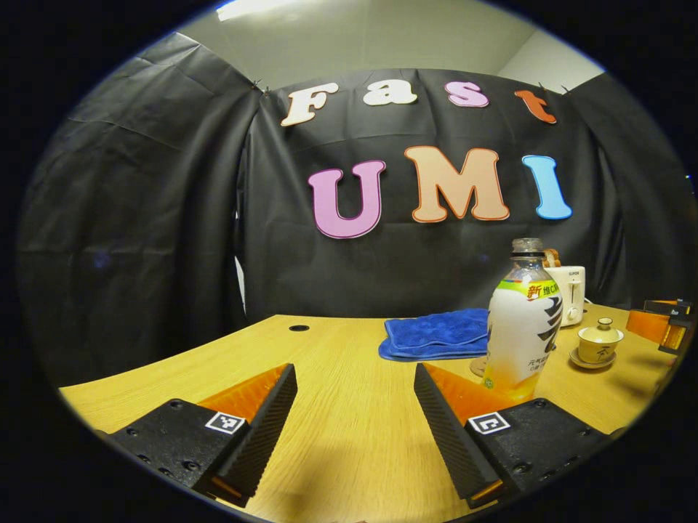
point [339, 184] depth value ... 0.815 m
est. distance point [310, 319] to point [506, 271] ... 0.677 m
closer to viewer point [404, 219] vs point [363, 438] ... point [363, 438]
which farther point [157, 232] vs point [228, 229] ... point [228, 229]
